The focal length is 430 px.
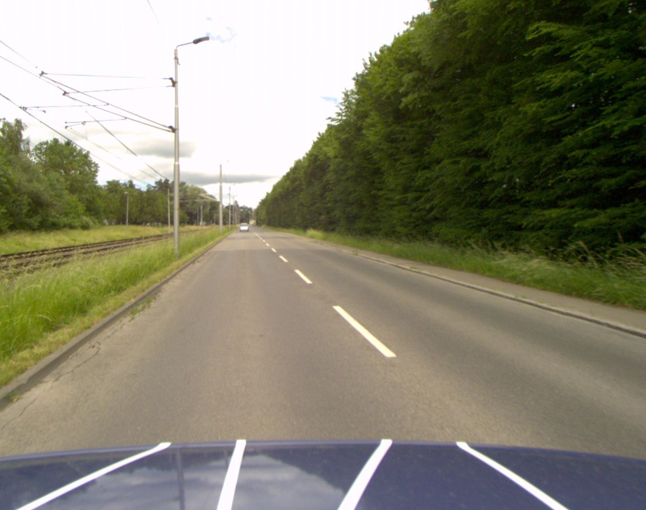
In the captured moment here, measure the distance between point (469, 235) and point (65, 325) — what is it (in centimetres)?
1602

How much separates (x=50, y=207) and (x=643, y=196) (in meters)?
54.0

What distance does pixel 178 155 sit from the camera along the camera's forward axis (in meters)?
16.2

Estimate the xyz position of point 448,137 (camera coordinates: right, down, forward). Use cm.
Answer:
(500, -492, 1891)

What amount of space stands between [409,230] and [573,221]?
1213 cm

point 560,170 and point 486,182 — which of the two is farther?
point 486,182

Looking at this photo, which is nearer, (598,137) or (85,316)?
(85,316)

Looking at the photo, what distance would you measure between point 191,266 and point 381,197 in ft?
63.5

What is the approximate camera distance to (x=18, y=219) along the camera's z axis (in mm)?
38079

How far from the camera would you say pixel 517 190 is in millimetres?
16445

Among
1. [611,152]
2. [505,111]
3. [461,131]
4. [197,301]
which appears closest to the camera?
[197,301]

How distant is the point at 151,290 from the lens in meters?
9.90

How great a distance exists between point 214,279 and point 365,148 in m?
19.7

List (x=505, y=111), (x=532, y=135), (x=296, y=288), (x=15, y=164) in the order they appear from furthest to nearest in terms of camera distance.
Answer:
(x=15, y=164)
(x=505, y=111)
(x=532, y=135)
(x=296, y=288)

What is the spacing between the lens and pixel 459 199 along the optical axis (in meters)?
19.4

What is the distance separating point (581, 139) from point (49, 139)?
6953 centimetres

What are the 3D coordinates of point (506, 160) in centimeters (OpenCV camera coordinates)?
(569, -307, 1501)

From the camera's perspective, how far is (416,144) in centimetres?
2184

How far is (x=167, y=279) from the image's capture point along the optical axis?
11764mm

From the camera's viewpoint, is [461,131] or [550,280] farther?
[461,131]

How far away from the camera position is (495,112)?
15950 millimetres

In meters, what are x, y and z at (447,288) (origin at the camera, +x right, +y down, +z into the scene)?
(3.06, 0.83, 12.07)

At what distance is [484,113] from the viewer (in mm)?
16918
